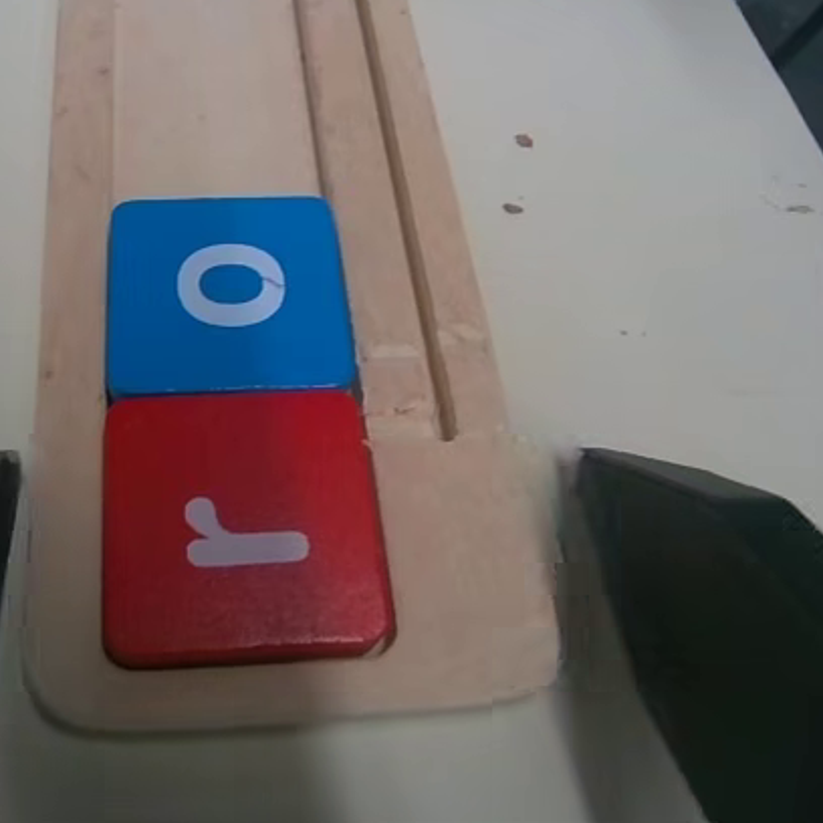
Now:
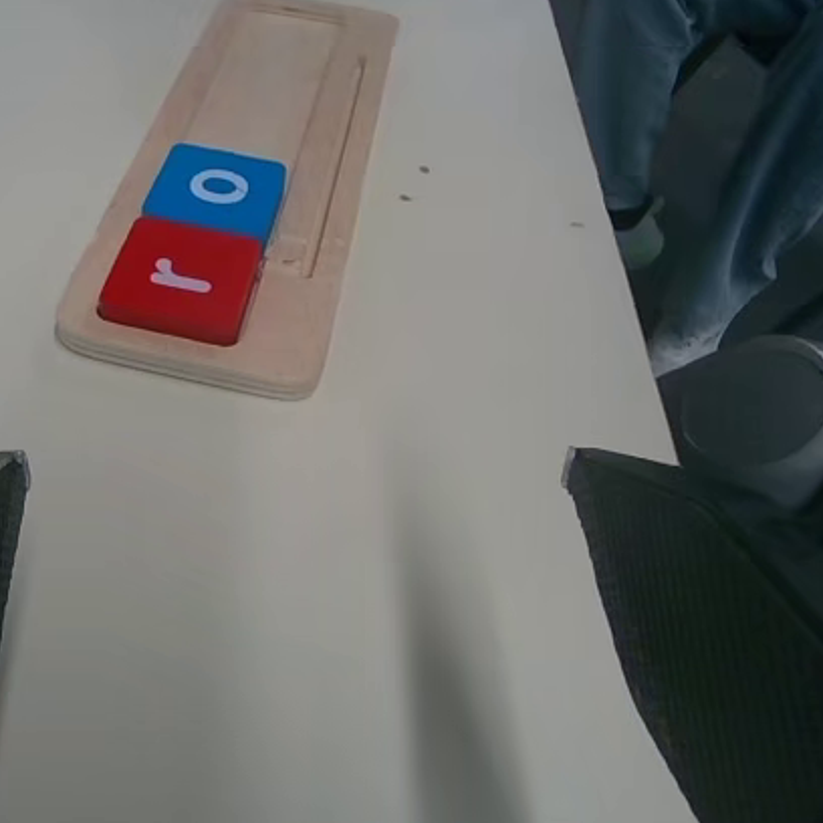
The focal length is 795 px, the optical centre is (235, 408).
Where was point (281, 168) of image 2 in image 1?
[319, 207]
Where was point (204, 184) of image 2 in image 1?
[203, 287]
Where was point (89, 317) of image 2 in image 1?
[97, 672]
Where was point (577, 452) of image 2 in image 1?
on the gripper
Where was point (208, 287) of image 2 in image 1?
[303, 544]
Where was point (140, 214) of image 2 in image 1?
[107, 397]
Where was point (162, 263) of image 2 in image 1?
[196, 511]
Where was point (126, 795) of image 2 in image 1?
out of view
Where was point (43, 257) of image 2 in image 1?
out of view
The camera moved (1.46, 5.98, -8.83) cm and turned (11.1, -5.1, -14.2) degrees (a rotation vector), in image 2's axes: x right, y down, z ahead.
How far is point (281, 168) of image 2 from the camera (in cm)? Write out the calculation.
Same point in image 1: (319, 207)
Lens distortion: small
Without the rotation = (319, 207) rotated by (-11.1, 5.1, 14.2) degrees = (415, 397)
Disparity in y = 397 - 168 = 229 px
Pixels from centre = 397 - 408 = -11 px
Depth = (focal length * move down - pixels from centre * move ahead) / disparity = (795 * 5.98 - (-11) * (-8.83)) / 229 = (4754.1 - 97.13) / 229 = 4656.97 / 229 = 20.3 cm
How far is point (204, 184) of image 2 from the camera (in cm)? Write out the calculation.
Same point in image 1: (203, 287)
Lens distortion: small
Without the rotation = (203, 287) rotated by (-11.1, 5.1, 14.2) degrees = (285, 445)
Disparity in y = 445 - 184 = 261 px
Pixels from centre = 445 - 408 = 37 px
Depth = (focal length * move down - pixels from centre * move ahead) / disparity = (795 * 5.98 - 37 * (-8.83)) / 261 = (4754.1 - (-326.71)) / 261 = 5080.81 / 261 = 19.5 cm
